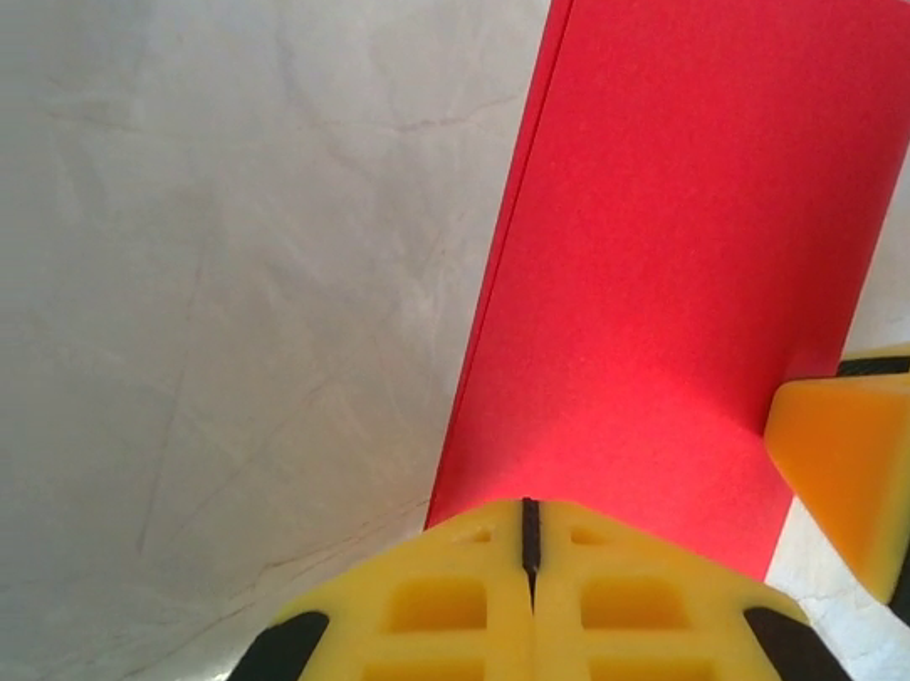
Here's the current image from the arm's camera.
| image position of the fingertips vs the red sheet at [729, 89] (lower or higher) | Lower. |
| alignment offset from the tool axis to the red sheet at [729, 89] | 3.2 cm right and 5.4 cm up. |
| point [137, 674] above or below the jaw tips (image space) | Below. |
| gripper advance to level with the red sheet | 4.3 cm. |
